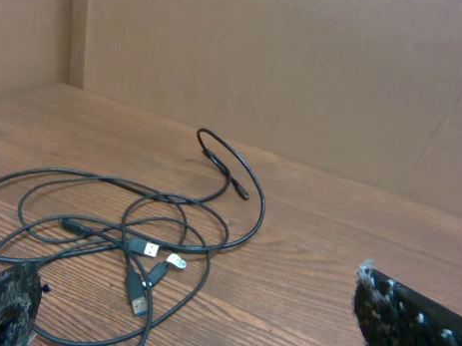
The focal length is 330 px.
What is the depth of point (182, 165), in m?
0.516
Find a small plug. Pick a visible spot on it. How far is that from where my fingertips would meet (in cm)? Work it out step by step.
Where the fingertips would meet: pixel (199, 282), depth ~ 9.5 cm
Small plug: pixel (140, 246), depth ~ 33.1 cm
Forward = object depth - fingertip depth = 33.1 - 9.5 = 23.6 cm
Right of the fingertips ~ -6.3 cm
Down from the fingertips ~ 4.7 cm
Distance = sqrt(forward**2 + right**2 + down**2) = sqrt(23.6**2 + (-6.3)**2 + 4.7**2) = 24.9 cm
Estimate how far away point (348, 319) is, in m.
0.315
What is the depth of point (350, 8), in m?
0.496
